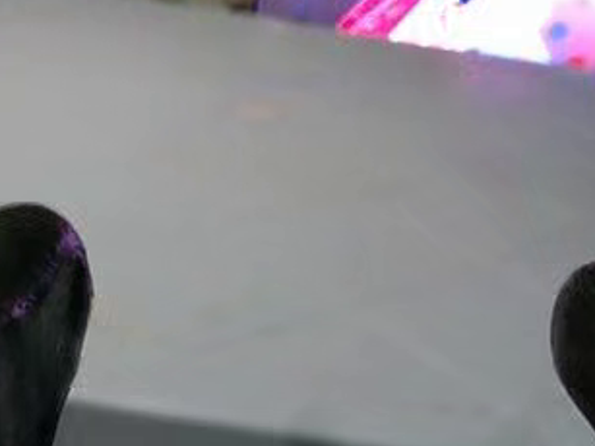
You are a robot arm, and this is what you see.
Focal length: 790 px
If I'm looking through this camera, how far away is the spot at pixel (353, 198)? Approximately 21.9 in
In this picture, how far from the camera is the spot at pixel (506, 295)? Approximately 18.2 in
Estimate how far the spot at pixel (431, 311) lies from the spot at pixel (53, 342) in the physical scene. Approximately 14.5 in
What's the distance to the spot at pixel (61, 382) from the camera position? Approximately 3.7 in
Is the spot at pixel (454, 235) further back in the scene than the spot at pixel (53, 342)? True or false? True
How far off is the spot at pixel (202, 256) from whoever took this picture? Approximately 18.5 in
How much distance separates the camera from the spot at pixel (431, 311)? Approximately 17.3 in
